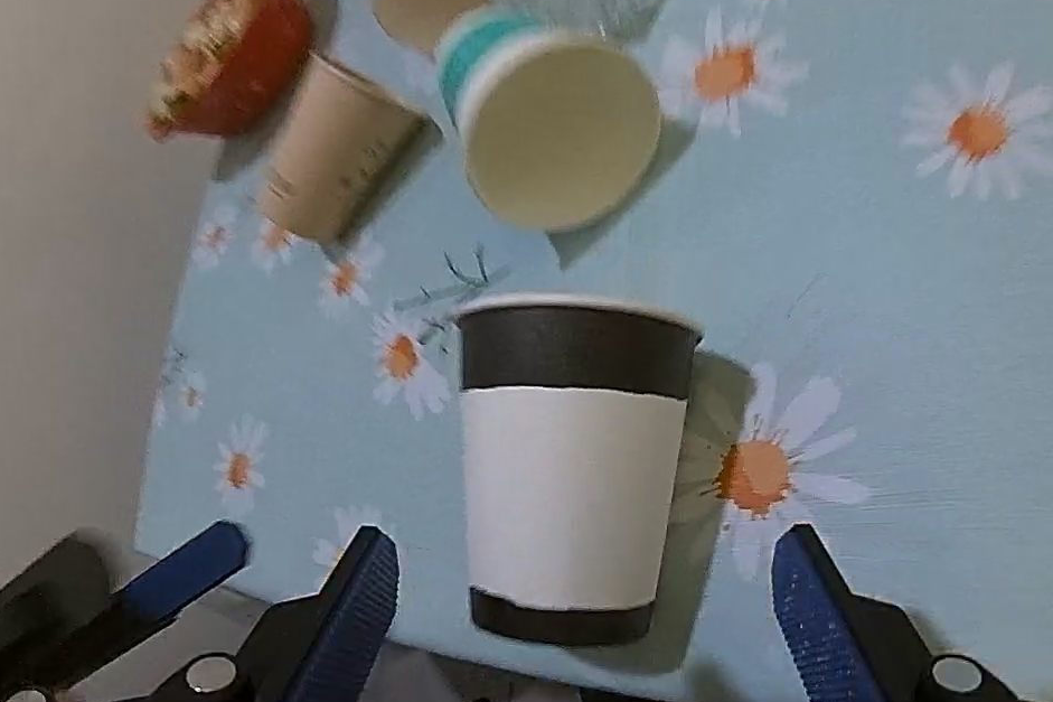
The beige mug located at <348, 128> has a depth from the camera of 315 millimeters.
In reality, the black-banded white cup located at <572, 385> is 58 millimeters wide.
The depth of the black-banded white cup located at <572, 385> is 173 millimeters.
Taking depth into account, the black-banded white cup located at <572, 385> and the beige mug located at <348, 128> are 220 millimeters apart.
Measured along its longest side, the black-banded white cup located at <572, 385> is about 90 millimeters.
